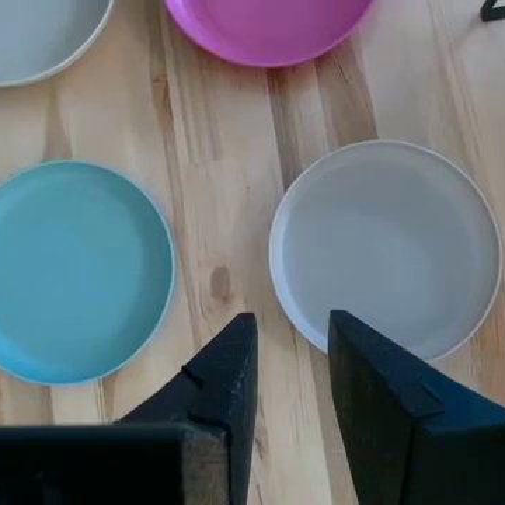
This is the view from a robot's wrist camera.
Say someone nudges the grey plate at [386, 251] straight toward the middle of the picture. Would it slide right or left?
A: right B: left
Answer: B
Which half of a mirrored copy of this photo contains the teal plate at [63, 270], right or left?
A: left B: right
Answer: B
